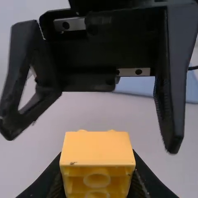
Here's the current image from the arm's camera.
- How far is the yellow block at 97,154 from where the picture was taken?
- 6.9 centimetres.
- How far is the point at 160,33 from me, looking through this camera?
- 10.5 centimetres.
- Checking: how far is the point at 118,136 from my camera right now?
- 7.8 centimetres.
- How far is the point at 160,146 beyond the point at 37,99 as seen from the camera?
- 24.2 centimetres.
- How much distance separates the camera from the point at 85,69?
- 14.2 centimetres.
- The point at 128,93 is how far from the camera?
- 49.7 centimetres.
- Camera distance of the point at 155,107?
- 45.3 centimetres.
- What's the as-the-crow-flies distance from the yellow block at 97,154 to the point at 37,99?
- 6.8 centimetres.
